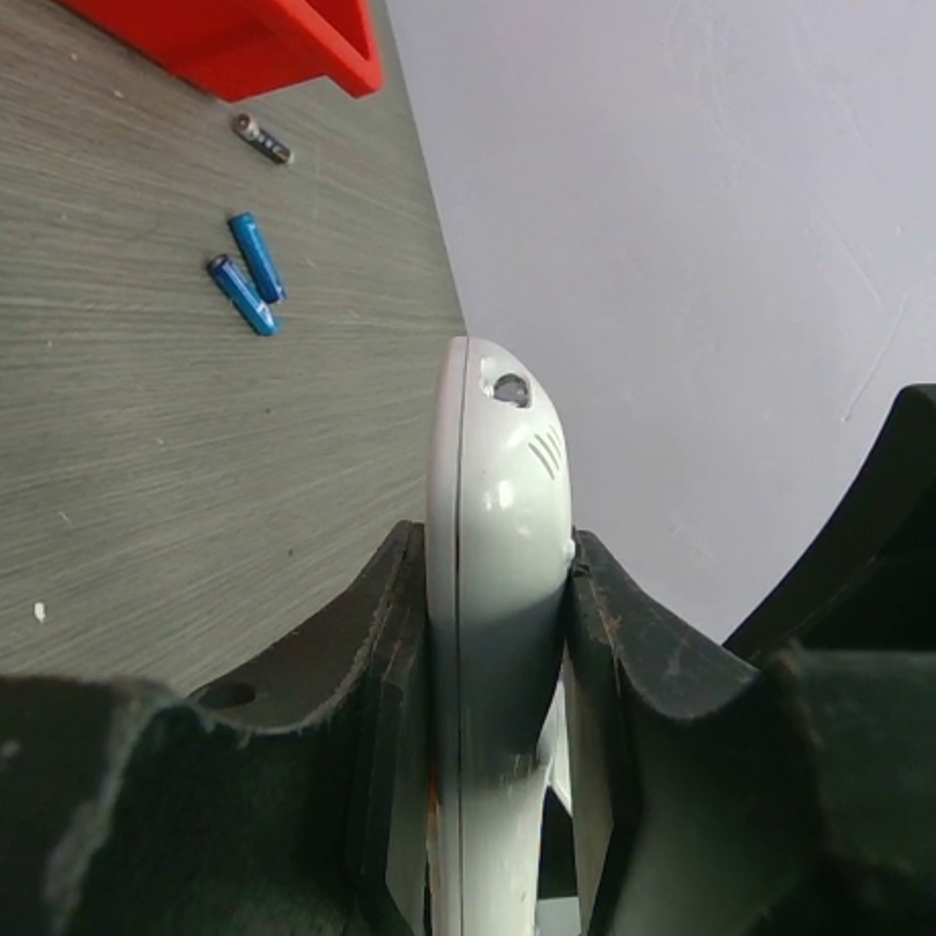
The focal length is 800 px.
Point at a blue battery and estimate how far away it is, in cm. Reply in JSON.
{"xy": [245, 231], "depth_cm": 36.6}
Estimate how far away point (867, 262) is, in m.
0.67
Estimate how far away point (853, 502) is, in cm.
17.6
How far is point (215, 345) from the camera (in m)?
0.34
